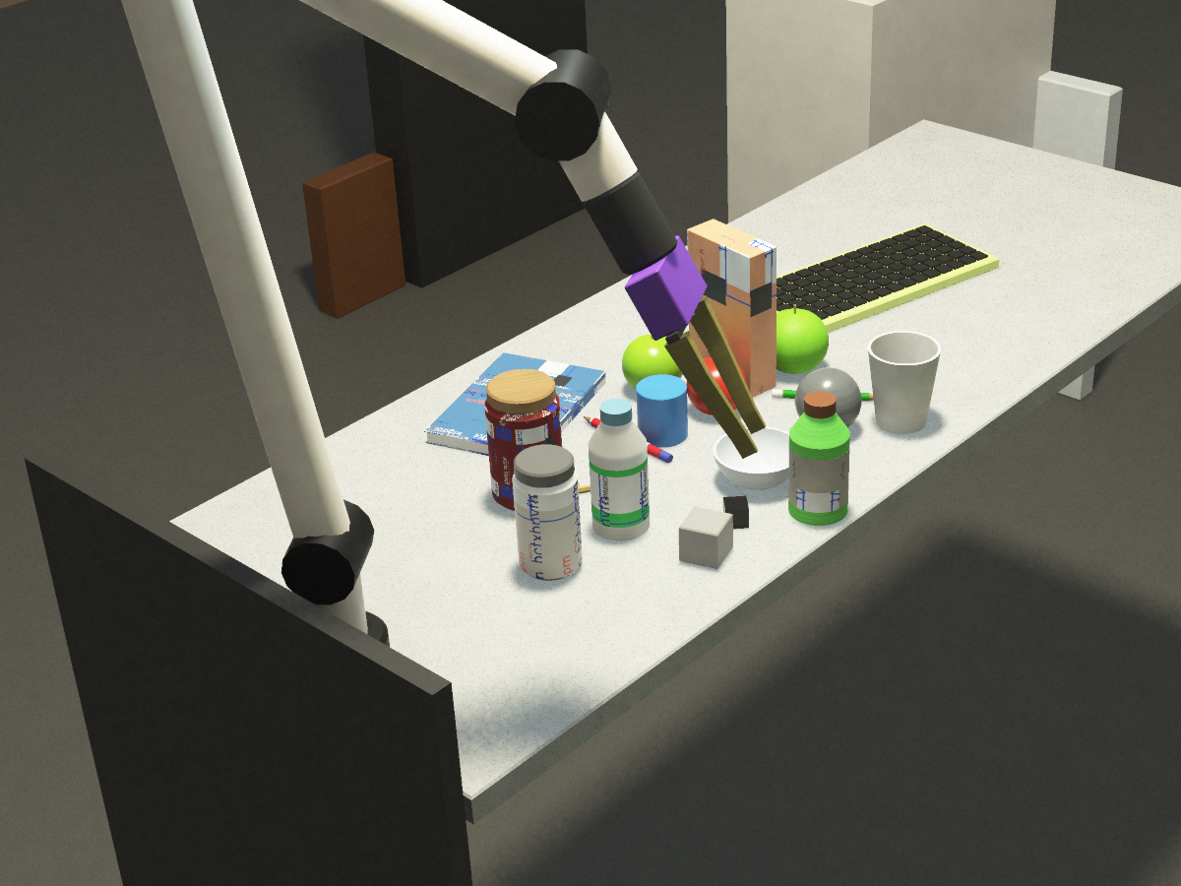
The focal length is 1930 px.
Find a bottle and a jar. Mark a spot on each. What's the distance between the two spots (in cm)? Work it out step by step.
Bottle: at (819, 463), depth ≈ 182.5 cm
Jar: at (547, 512), depth ≈ 175.8 cm
Offset in the image plane ≈ 25.9 cm
Depth offset = 182.5 - 175.8 = 6.7 cm
Straight-line distance = √(offset in the image plane² + depth offset²) = √(25.9² + 6.7²) = 26.8 cm
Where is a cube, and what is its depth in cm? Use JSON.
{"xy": [737, 510], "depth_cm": 185.3}
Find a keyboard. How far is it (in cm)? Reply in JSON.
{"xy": [881, 276], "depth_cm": 227.6}
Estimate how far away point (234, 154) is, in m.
1.459
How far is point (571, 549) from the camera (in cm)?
178.9
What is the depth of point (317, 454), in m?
1.580
